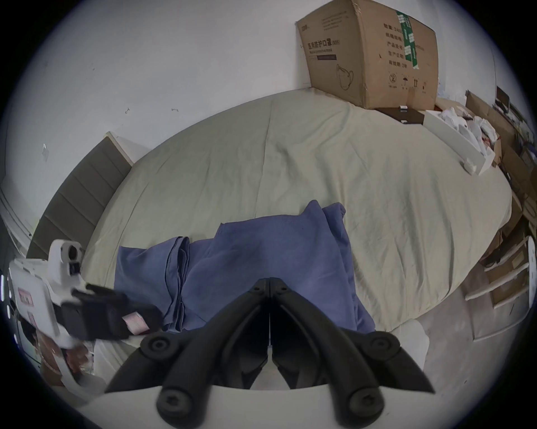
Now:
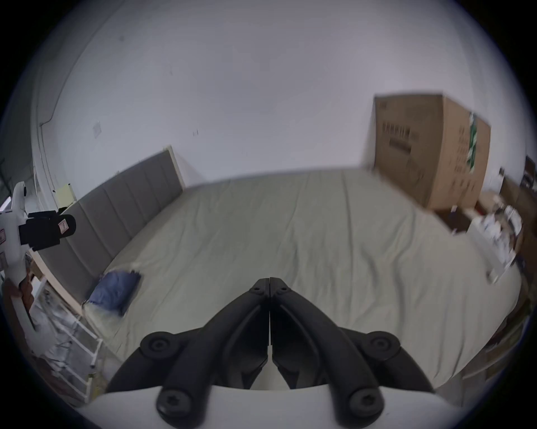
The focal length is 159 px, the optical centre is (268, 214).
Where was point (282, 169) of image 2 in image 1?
[215, 112]
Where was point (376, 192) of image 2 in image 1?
[306, 102]
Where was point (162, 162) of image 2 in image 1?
[105, 149]
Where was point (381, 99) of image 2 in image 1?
[301, 23]
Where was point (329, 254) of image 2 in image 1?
[240, 158]
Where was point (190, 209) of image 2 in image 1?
[135, 177]
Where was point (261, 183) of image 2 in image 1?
[193, 130]
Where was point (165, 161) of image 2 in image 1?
[107, 147]
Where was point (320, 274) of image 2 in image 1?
[228, 177]
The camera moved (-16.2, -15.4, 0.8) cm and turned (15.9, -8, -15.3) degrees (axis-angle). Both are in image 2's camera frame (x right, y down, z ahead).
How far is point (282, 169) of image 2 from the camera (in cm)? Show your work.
Same point in image 1: (215, 112)
Lens distortion: too large to triangulate
Depth ~ 107.0 cm
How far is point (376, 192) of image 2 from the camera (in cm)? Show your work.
Same point in image 1: (306, 102)
Lens distortion: too large to triangulate
Depth ~ 65.4 cm
